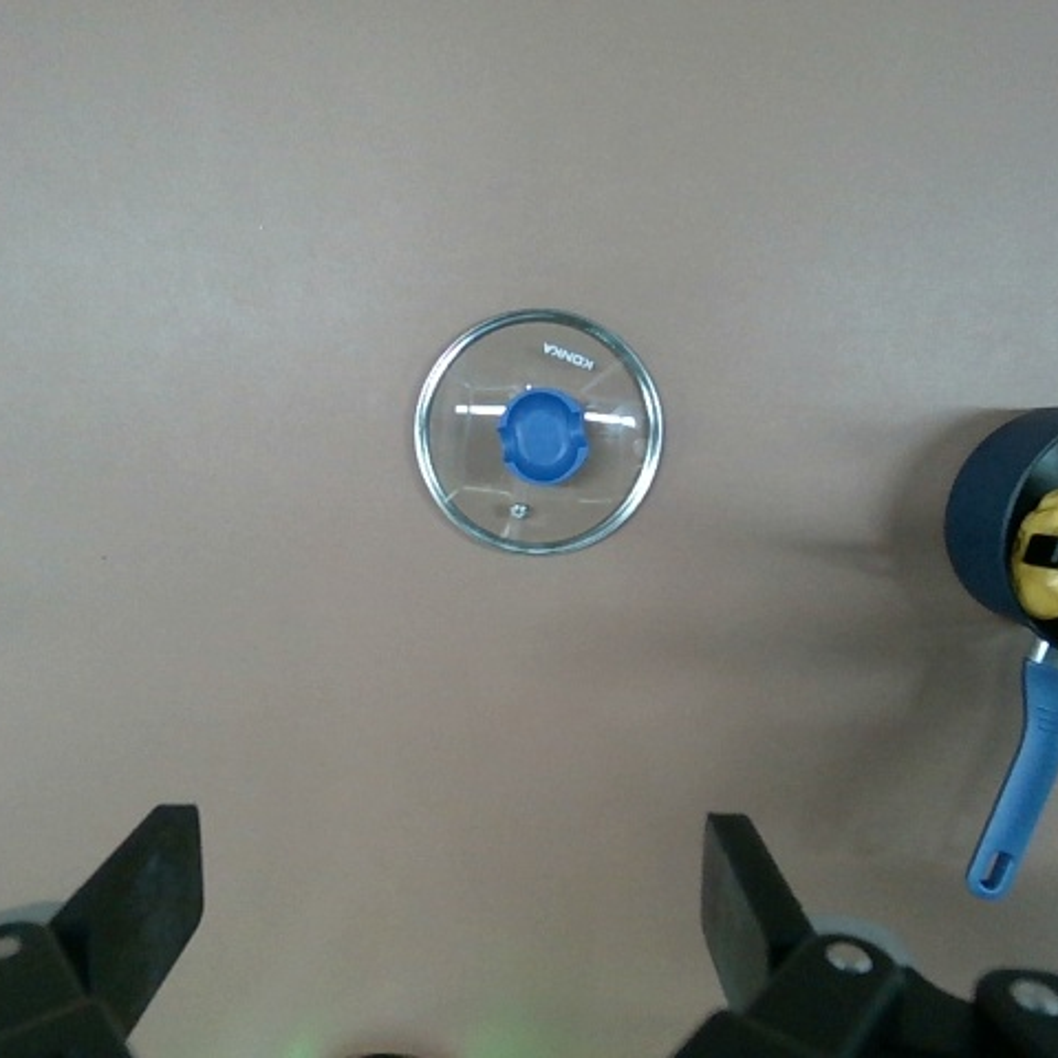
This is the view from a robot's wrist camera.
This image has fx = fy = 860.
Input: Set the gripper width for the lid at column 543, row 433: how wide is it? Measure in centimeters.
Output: about 17.3 centimeters
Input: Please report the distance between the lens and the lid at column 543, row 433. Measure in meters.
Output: about 0.545 meters
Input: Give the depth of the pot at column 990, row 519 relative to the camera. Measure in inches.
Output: about 22.0 inches
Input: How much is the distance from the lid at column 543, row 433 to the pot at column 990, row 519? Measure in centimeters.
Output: about 30.1 centimeters
